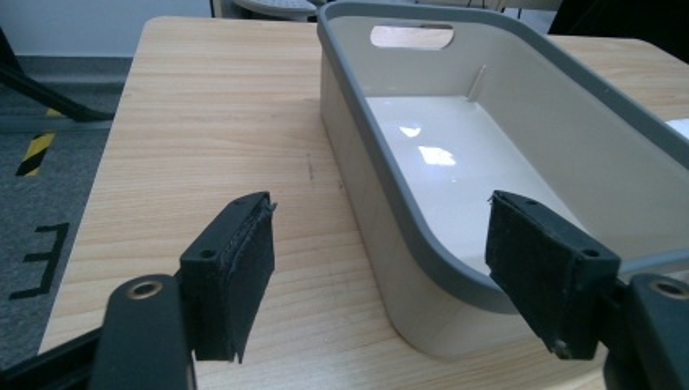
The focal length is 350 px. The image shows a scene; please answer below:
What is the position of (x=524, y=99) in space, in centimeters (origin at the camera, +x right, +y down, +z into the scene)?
(16.2, -8.7, 31.8)

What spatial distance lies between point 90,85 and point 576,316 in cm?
159.0

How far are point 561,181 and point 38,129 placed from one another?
1410 mm

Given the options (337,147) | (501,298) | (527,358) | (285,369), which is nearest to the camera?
(501,298)

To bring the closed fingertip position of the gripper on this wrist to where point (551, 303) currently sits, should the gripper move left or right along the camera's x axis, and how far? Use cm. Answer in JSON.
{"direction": "right", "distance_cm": 3.4}

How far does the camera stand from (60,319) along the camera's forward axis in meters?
0.179

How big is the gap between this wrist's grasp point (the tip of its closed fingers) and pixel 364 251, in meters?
0.123

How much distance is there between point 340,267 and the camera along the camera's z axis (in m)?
0.222

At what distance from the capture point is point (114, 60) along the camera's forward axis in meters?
1.353

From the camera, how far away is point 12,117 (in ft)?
3.655

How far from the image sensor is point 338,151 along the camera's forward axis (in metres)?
0.267

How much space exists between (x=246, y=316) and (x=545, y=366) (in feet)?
0.628

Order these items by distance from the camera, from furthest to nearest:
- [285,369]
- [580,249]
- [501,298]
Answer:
[285,369] > [501,298] > [580,249]

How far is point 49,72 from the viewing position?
1.273m

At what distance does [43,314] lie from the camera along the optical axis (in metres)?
0.733

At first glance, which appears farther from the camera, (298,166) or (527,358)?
(298,166)

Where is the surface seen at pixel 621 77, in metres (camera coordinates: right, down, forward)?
(0.390, -0.167, 0.493)

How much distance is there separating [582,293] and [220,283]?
7.0 cm

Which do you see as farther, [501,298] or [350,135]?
[350,135]

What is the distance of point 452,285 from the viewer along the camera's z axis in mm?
127

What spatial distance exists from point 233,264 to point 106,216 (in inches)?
7.85

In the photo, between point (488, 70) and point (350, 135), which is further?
point (488, 70)

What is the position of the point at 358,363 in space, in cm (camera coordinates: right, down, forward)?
(0.7, 8.8, 18.4)

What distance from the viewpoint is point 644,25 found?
114.7cm

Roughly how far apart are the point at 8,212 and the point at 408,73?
1075 millimetres

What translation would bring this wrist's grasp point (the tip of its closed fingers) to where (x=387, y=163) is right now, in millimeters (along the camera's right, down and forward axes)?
(9, -22, 44)

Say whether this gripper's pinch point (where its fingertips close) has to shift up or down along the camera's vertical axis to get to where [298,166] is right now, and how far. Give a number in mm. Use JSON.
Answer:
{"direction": "up", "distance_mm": 30}
